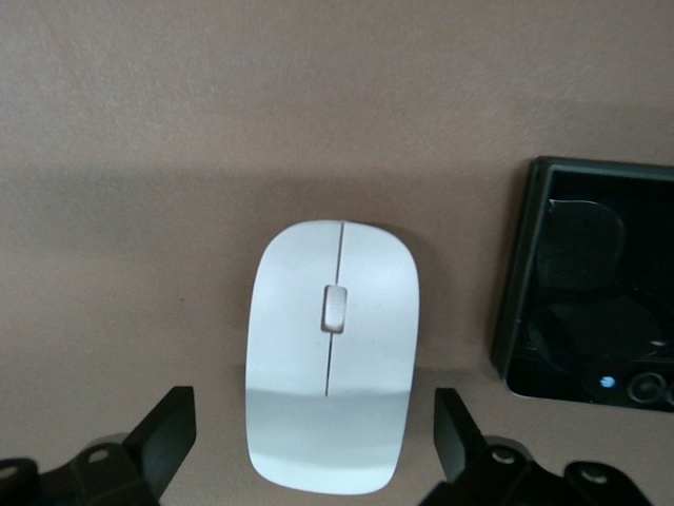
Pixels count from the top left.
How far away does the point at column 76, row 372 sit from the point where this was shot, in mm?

Roughly 168 millimetres.

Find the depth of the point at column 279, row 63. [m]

Roughly 0.134 metres.

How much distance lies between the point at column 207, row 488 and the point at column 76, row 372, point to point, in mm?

Roughly 75 millimetres.

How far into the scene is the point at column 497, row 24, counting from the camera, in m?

Roughly 0.127 metres.

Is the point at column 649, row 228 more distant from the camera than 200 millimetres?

No.

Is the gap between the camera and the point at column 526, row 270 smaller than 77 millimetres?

No.

